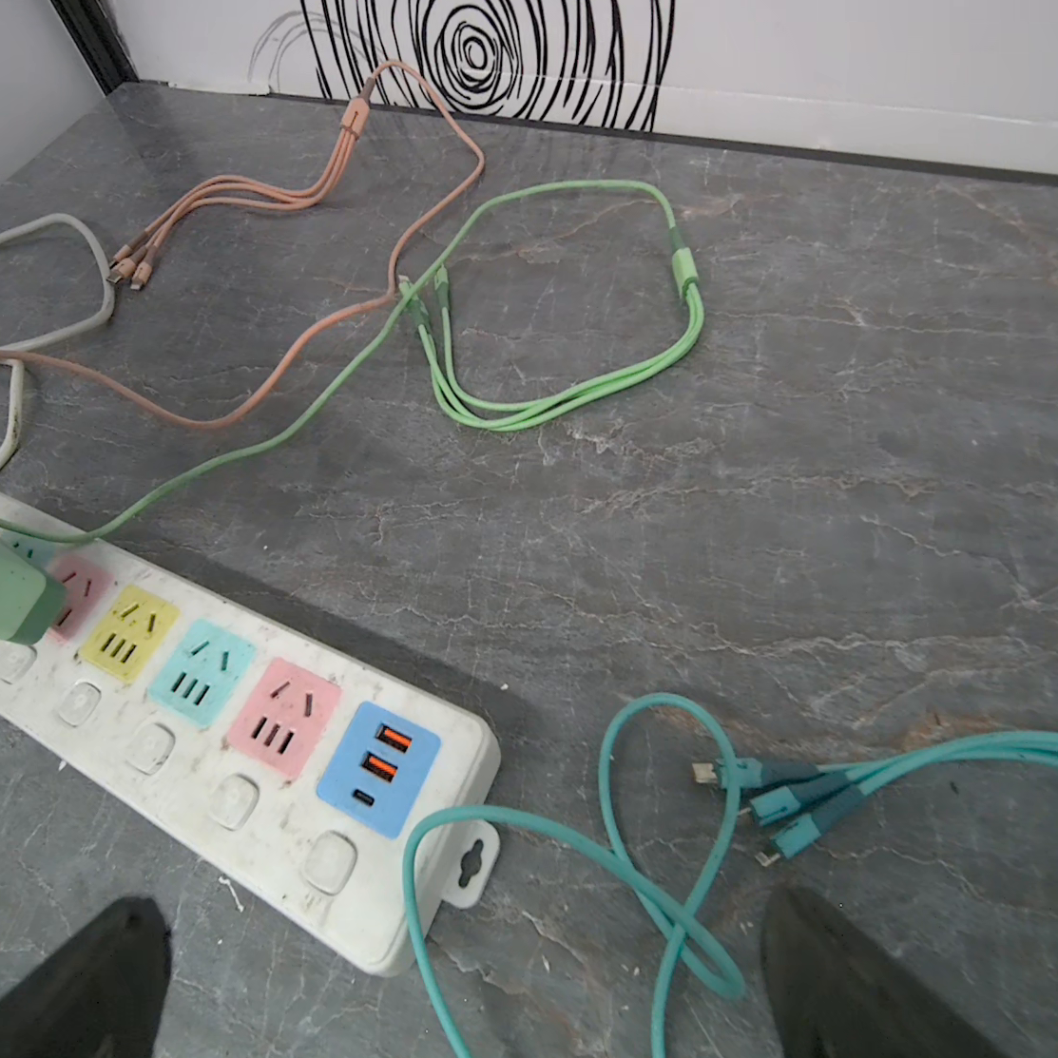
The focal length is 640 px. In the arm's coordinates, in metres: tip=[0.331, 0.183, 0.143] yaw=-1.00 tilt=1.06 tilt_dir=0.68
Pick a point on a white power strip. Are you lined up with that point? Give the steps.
White power strip: at (282, 758)
Going straight down, the gripper lands at: (537, 967)
Gap right in the image ≈ -0.082 m
Gap up in the image ≈ 0.059 m
Image right, in the arm's axes = (cos(yaw), sin(yaw)) = (cos(-1.00), sin(-1.00)) = (0.540, -0.841)
Image up, in the arm's axes = (-sin(yaw), cos(yaw)) = (0.841, 0.540)
Move = gap right * image right + gap up * image up = -0.082 * (0.540, -0.841) + 0.059 * (0.841, 0.540) = (0.005, 0.101) m
Target = tip + move = (0.331, 0.183) + (0.005, 0.101) = (0.336, 0.284) m
Distance to move = sqrt(0.005^2 + 0.101^2) = 0.101 m
Lined up (within 0.02 m)? 0.101 >= 0.02, so no
